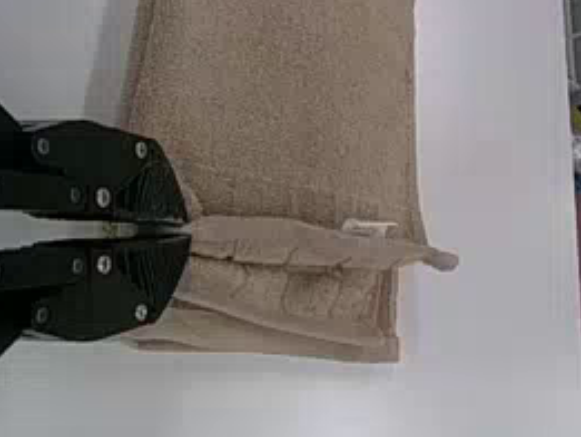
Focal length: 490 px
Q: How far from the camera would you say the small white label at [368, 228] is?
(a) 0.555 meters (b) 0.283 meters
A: b
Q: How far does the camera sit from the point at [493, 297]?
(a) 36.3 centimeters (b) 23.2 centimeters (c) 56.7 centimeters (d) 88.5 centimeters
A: a
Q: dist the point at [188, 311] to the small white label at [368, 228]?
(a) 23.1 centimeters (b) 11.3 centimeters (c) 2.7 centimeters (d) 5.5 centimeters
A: b
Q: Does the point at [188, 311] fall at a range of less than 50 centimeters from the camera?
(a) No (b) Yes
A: b
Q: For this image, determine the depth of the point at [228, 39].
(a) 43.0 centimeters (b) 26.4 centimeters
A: b
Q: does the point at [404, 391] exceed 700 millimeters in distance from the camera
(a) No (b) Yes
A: a
